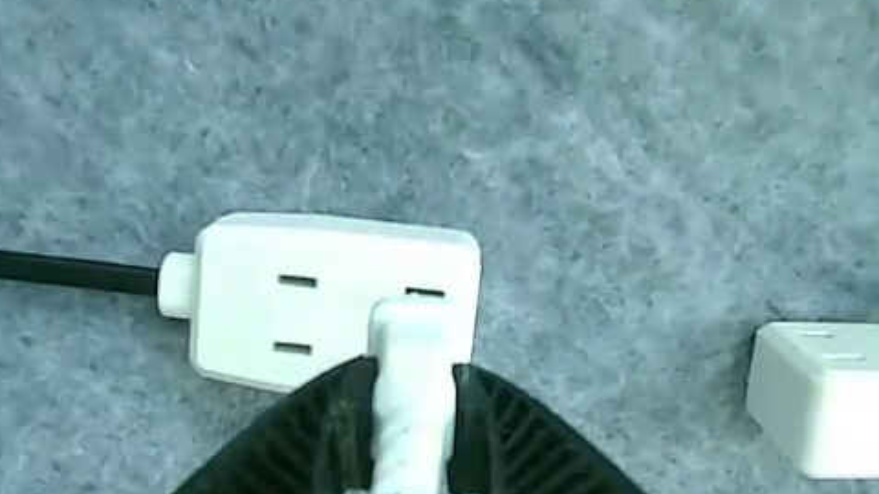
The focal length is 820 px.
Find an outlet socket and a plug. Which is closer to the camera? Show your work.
Outlet socket: pixel (295, 304), depth ≈ 14.2 cm
Plug: pixel (411, 386), depth ≈ 12.0 cm
Compare the depths: 12.0 < 14.2
Answer: plug
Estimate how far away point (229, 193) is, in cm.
15.9
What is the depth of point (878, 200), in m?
0.171
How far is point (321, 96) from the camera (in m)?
0.158
